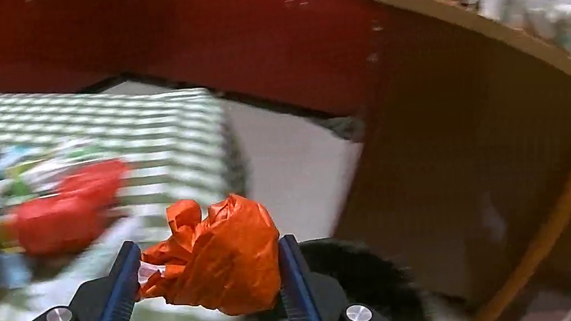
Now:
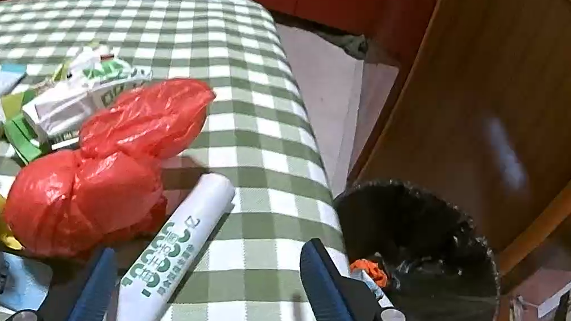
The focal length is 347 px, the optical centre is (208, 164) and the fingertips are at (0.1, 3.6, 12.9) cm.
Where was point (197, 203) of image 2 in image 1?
[121, 233]
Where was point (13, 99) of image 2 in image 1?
[16, 169]
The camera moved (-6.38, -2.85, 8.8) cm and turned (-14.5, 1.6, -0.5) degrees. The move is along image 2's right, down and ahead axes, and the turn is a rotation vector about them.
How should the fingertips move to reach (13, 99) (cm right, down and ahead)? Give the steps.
Same point in image 1: (16, 169)
Lens distortion: too large to triangulate
Depth ≈ 17.3 cm
Right of the camera ≈ -11.1 cm
Down from the camera ≈ -3.7 cm
Offset = (right, down, depth) - fingertips = (-11.1, -3.7, 17.3) - (0.1, 3.6, 12.9) = (-11.2, -7.3, 4.4) cm
Is that point where the fingertips would close? no
